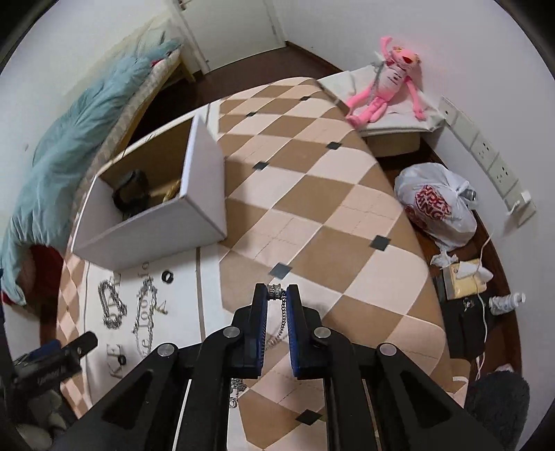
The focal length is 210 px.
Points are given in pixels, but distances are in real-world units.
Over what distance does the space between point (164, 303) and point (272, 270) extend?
0.112 meters

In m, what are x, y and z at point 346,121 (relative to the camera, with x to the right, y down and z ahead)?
(0.086, -0.141, 0.227)

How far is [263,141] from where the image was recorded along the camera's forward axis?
243 mm

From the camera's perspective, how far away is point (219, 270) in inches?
7.16

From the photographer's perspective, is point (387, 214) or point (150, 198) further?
point (150, 198)

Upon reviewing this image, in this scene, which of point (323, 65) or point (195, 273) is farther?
point (323, 65)

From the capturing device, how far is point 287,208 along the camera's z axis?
0.192 metres

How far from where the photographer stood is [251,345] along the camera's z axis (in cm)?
6.8

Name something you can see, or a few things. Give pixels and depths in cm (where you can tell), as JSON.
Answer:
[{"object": "plastic bag", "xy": [437, 208], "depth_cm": 41.4}, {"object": "pink plush toy", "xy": [389, 87], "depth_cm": 51.6}, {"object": "thin chain necklace", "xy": [282, 312]}, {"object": "open white box", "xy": [149, 236], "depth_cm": 16.5}]

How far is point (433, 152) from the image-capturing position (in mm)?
582

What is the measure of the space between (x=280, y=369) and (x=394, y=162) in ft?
2.542

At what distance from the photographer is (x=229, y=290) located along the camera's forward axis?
0.564 ft

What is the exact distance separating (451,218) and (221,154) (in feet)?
1.781

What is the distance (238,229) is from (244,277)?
46 mm

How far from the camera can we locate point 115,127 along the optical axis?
1.807 ft

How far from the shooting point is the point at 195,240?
186 mm

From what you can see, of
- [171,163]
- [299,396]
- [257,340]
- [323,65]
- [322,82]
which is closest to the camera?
[257,340]

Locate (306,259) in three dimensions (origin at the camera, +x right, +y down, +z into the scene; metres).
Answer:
(0.024, 0.018, 0.167)
